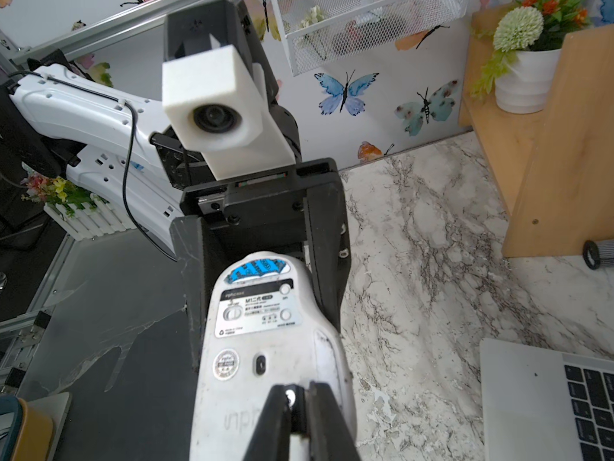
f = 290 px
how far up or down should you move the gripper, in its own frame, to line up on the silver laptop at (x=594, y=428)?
Down: 24.2 cm
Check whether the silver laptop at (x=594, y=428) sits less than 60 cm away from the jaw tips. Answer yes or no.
Yes
